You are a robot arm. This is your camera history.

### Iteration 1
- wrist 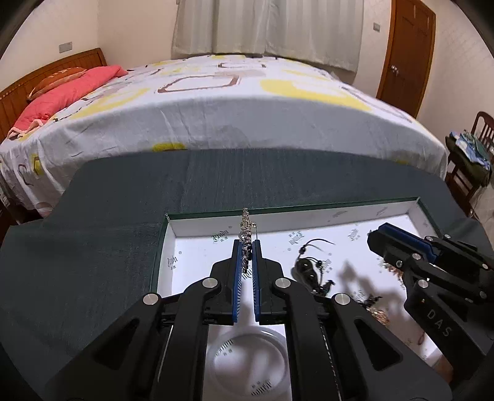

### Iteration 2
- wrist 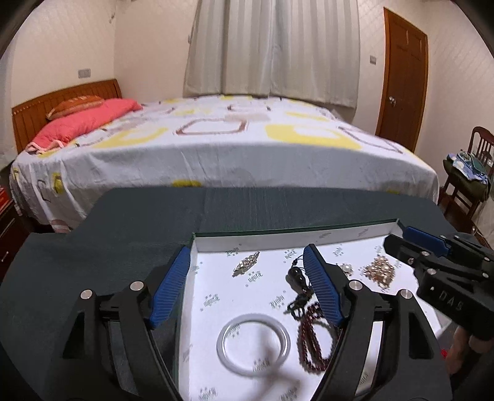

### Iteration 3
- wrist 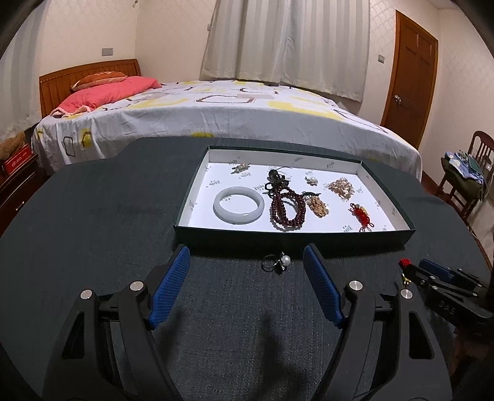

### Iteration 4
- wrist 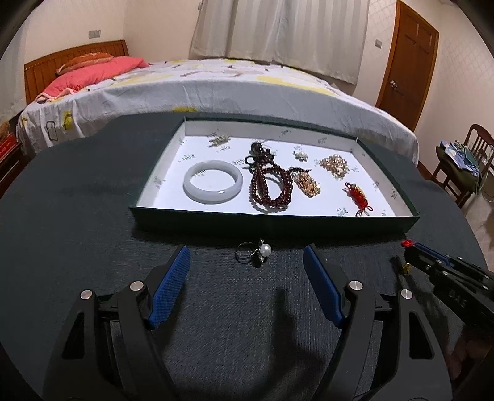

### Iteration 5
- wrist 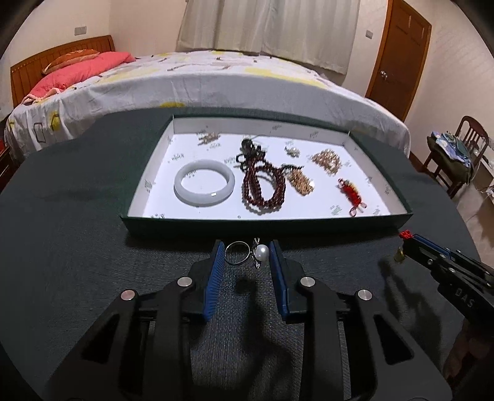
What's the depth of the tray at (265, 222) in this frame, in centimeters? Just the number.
14.6
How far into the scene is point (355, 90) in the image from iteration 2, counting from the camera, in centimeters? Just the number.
144.7
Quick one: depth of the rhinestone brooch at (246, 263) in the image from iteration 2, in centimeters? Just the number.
23.1
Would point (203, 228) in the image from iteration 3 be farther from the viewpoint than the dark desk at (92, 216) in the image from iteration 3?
no
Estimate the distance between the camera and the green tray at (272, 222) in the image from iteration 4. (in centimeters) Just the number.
15.2
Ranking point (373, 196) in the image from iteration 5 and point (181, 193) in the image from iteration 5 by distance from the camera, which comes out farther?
point (373, 196) in the image from iteration 5
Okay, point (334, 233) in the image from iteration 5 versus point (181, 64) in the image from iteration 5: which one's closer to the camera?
point (334, 233) in the image from iteration 5
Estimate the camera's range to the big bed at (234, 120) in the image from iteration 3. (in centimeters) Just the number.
53.6
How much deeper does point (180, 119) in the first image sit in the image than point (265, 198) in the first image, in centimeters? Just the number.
7.5
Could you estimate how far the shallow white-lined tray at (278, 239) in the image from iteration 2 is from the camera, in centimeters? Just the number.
24.2
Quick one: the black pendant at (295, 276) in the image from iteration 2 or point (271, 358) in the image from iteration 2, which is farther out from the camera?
black pendant at (295, 276) in the image from iteration 2
